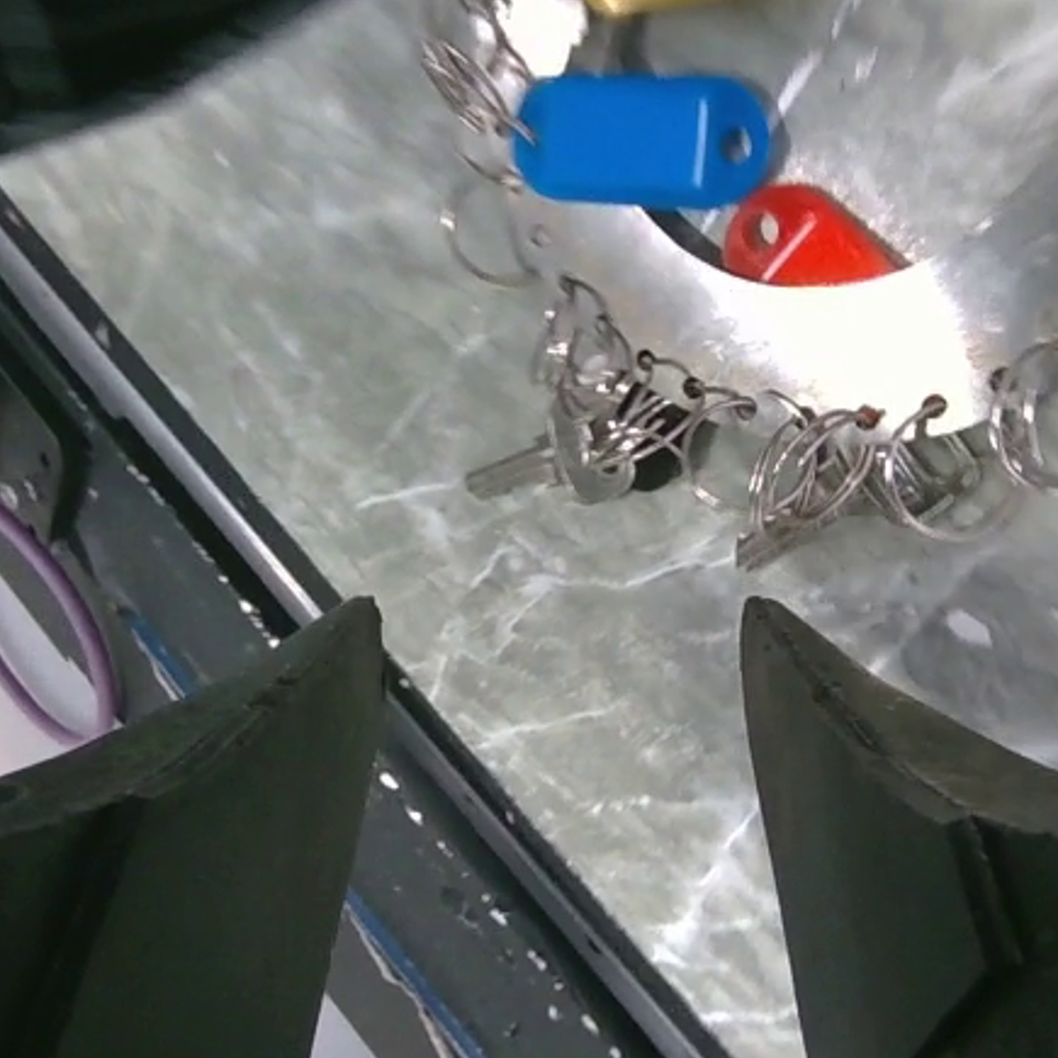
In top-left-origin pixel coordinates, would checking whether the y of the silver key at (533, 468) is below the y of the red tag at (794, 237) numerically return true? no
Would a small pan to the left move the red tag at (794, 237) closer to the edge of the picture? yes
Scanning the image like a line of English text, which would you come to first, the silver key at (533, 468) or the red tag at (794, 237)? the silver key
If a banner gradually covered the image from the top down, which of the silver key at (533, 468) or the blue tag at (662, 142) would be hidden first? the blue tag
